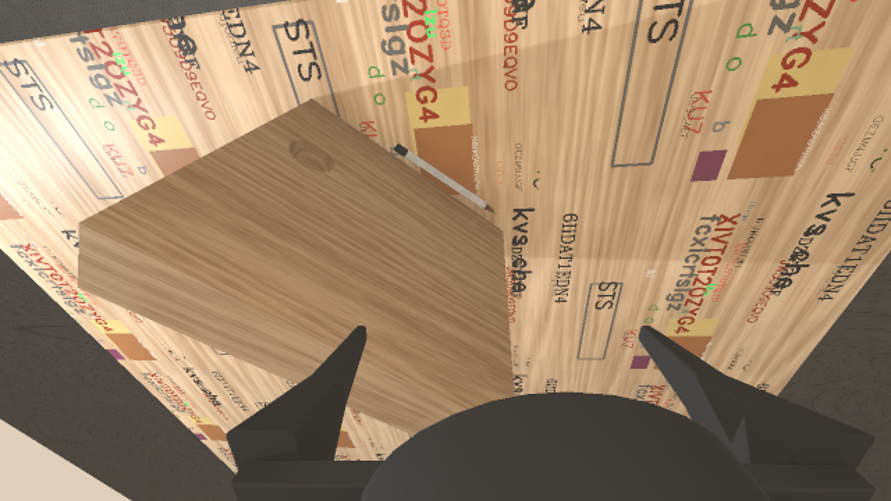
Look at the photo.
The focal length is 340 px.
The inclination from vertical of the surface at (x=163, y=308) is 90 deg.
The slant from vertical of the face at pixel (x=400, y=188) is 0 deg.
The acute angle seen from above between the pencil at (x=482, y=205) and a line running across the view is 34 deg.
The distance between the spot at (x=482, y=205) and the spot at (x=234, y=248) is 22.4 cm.
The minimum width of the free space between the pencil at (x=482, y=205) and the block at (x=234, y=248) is 0.6 cm.
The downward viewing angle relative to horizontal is 54 deg.
